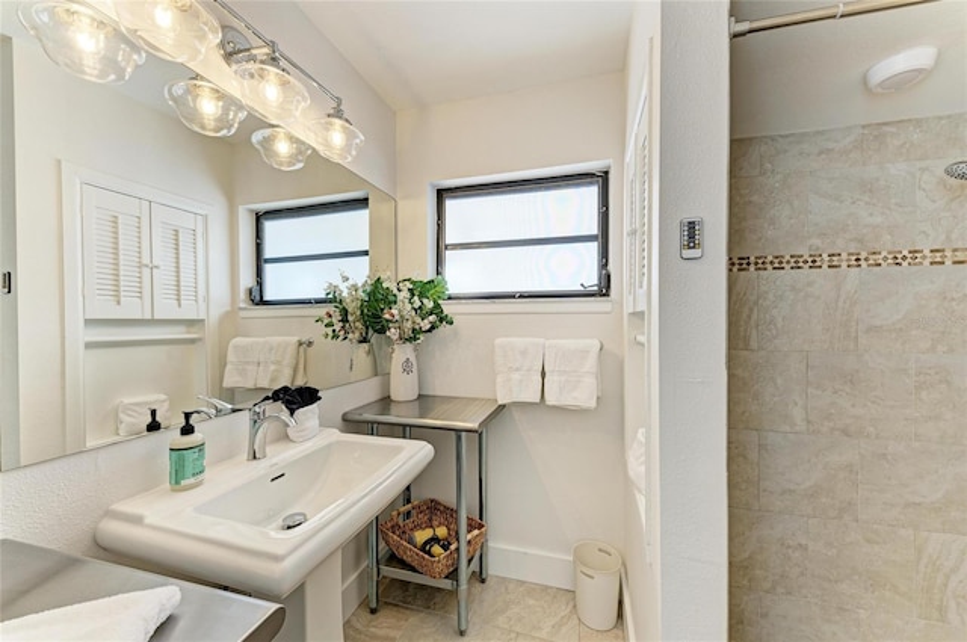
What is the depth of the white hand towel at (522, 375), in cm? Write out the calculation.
Opposite edges: (519, 337), (519, 403)
True size ≈ 30.4 cm
Apparent size = 403 - 337 = 66 px
Focal length ≈ 370 px
Depth = focal length · true size / apparent size = 370 · 30.4 / 66 = 170.4 cm
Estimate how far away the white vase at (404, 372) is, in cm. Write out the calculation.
Opposite edges: (404, 343), (404, 402)
True size ≈ 28.8 cm
Apparent size = 402 - 343 = 59 px
Depth = focal length · true size / apparent size = 370 · 28.8 / 59 = 180.6 cm
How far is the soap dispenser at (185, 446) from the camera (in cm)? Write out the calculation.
Opposite edges: (186, 410), (186, 490)
True size ≈ 19.0 cm
Apparent size = 490 - 410 = 80 px
Depth = focal length · true size / apparent size = 370 · 19.0 / 80 = 87.9 cm
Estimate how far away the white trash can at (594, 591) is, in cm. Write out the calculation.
Opposite edges: (597, 541), (597, 631)
True size ≈ 36.4 cm
Apparent size = 631 - 541 = 90 px
Depth = focal length · true size / apparent size = 370 · 36.4 / 90 = 149.6 cm
